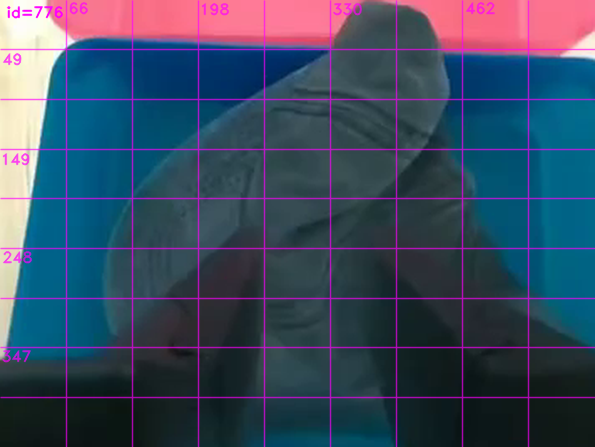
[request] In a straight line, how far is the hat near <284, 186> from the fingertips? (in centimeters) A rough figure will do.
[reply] about 3 centimeters
